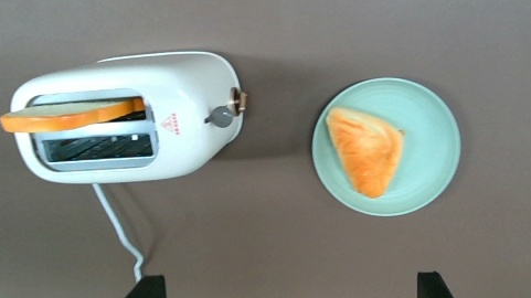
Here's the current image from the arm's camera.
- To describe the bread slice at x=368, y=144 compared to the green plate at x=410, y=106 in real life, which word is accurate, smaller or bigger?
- Smaller.
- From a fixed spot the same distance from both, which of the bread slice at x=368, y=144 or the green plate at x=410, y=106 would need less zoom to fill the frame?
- The green plate.
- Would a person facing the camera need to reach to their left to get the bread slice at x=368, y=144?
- Yes.
